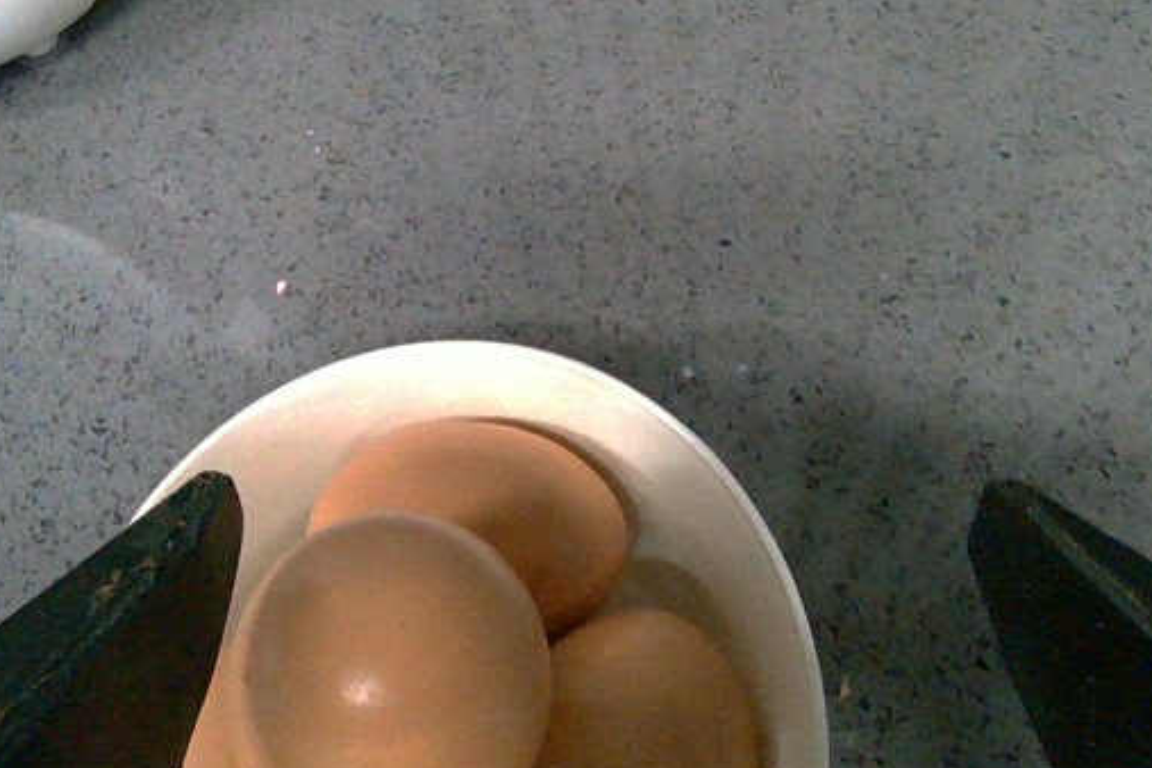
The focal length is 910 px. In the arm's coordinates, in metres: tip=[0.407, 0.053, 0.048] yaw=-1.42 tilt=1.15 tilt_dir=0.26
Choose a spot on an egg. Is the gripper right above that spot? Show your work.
Egg: pixel (501, 480)
Spot straight below the gripper: (639, 627)
Error right in the picture ≈ -0.021 m
Error up in the picture ≈ 0.023 m
Picture right, in the arm's axes = (cos(yaw), sin(yaw)) = (cos(-1.42), sin(-1.42)) = (0.150, -0.989)
Picture up, in the arm's axes = (-sin(yaw), cos(yaw)) = (0.989, 0.150)
Move = error right × picture right + error up × picture up = -0.021 × (0.150, -0.989) + 0.023 × (0.989, 0.150) = (0.020, 0.024) m
New position = tip + move = (0.407, 0.053) + (0.020, 0.024) = (0.427, 0.077) m
Length of the move = √(0.020² + 0.024²) = 0.031 m
Lined up (within 0.02 m)? 0.031 ≥ 0.02, so no
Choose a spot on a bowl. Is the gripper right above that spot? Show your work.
Bowl: pixel (707, 562)
Spot straight below the gripper: (639, 627)
Error right in the picture ≈ 0.012 m
Error up in the picture ≈ 0.010 m
Picture right, in the arm's axes = (cos(yaw), sin(yaw)) = (cos(-1.42), sin(-1.42)) = (0.150, -0.989)
Picture up, in the arm's axes = (-sin(yaw), cos(yaw)) = (0.989, 0.150)
Move = error right × picture right + error up × picture up = 0.012 × (0.150, -0.989) + 0.010 × (0.989, 0.150) = (0.012, -0.010) m
New position = tip + move = (0.407, 0.053) + (0.012, -0.010) = (0.419, 0.043) m
Length of the move = √(0.012² + (-0.010)²) = 0.016 m
Lined up (within 0.02 m)? 0.016 < 0.02, so yes
